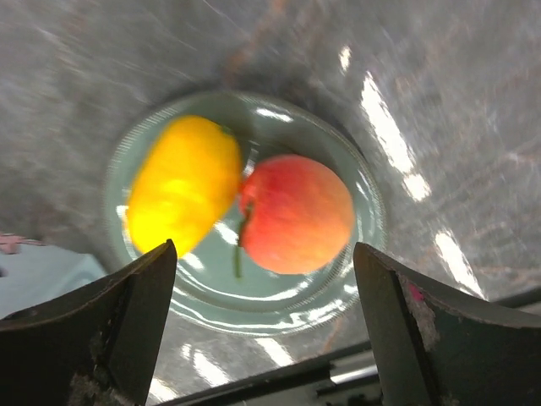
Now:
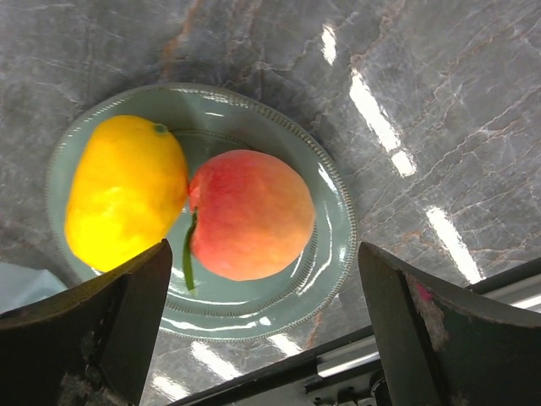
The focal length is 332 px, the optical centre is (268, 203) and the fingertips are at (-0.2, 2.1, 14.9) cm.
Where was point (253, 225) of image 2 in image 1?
[305, 222]
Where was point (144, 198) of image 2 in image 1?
[203, 191]
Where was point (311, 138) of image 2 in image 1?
[355, 150]
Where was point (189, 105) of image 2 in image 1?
[248, 111]
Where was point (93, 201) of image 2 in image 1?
[158, 190]
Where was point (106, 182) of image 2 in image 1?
[173, 173]
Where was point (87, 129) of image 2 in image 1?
[151, 126]
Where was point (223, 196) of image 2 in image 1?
[280, 194]
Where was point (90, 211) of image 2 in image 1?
[153, 199]
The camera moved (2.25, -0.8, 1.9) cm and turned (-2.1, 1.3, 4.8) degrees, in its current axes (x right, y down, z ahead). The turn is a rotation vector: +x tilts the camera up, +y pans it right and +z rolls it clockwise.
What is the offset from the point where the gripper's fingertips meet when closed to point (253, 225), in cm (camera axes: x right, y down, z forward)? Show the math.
Same point in image 1: (305, 222)
Lens distortion: small
With the camera's turn undone = (305, 222) rotated by (2.1, -1.3, -4.8) degrees = (298, 207)
Disparity in x = 298 - 253 = 45 px
Pixels from centre = 298 - 268 = 30 px
Depth = (focal length · move right - pixels from centre · move ahead) / disparity = (332 · 2.25 - 30 · 1.9) / 45 = (747 - 57) / 45 = 690 / 45 = 15.3 cm
Right of the camera = (x - centre x) · depth / focal length = (253 - 268) · 15.3 / 332 = -0.7 cm
Down from the camera = (y - centre y) · depth / focal length = (225 - 203) · 15.3 / 332 = 1.0 cm
Offset = (right, down, depth) - fingertips = (-0.7, 1.0, 15.3) - (-0.2, 2.1, 14.9) = (-0.5, -1.1, 0.4) cm
Between the fingers? maybe
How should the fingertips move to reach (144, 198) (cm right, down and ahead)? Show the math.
Same point in image 1: (203, 191)
Lens distortion: small
With the camera's turn undone = (203, 191) rotated by (2.1, -1.3, -4.8) degrees = (194, 185)
Disparity in x = 194 - 144 = 50 px
Pixels from centre = 194 - 268 = -74 px
Depth = (focal length · move right - pixels from centre · move ahead) / disparity = (332 · 2.25 - (-74) · 1.9) / 50 = (747 - (-140.6)) / 50 = 887.6 / 50 = 17.8 cm
Right of the camera = (x - centre x) · depth / focal length = (144 - 268) · 17.8 / 332 = -6.6 cm
Down from the camera = (y - centre y) · depth / focal length = (198 - 203) · 17.8 / 332 = -0.3 cm
Offset = (right, down, depth) - fingertips = (-6.6, -0.3, 17.8) - (-0.2, 2.1, 14.9) = (-6.4, -2.4, 2.9) cm
Between the fingers? no
